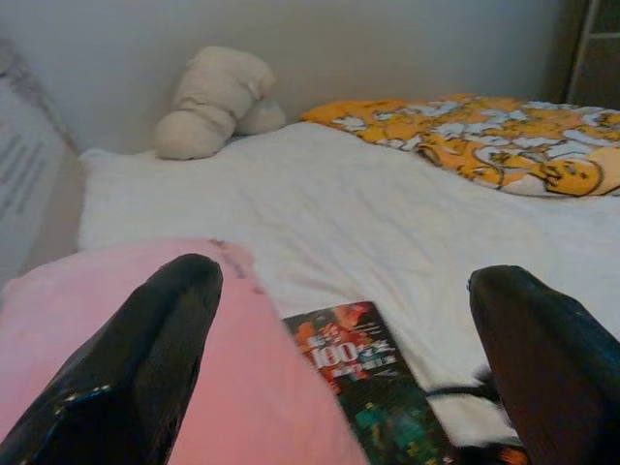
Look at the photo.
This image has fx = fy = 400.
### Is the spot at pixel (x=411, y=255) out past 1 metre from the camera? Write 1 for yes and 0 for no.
0

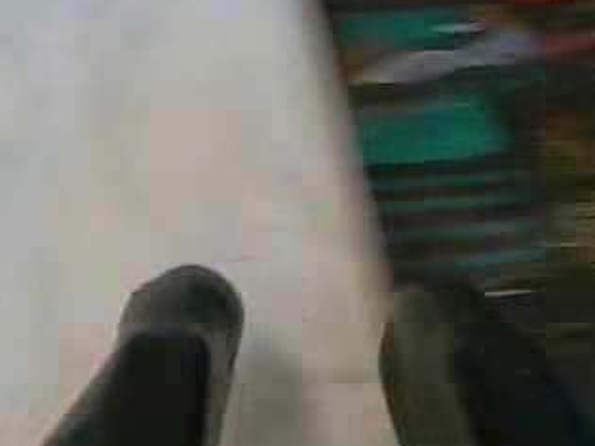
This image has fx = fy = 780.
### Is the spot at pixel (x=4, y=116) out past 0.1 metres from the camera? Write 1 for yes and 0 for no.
1

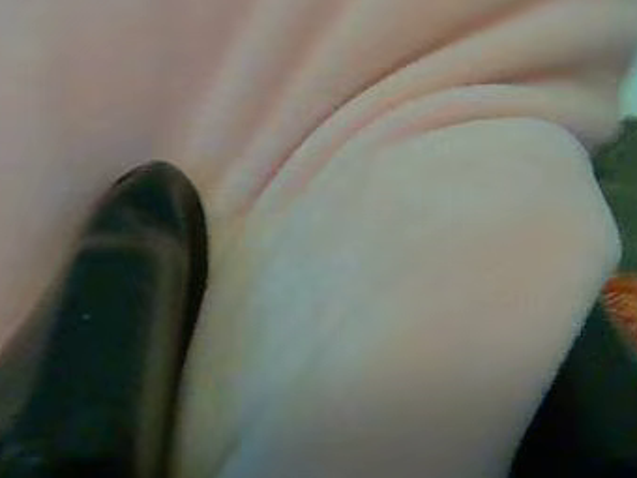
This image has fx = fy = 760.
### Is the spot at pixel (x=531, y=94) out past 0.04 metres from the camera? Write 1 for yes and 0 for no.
1

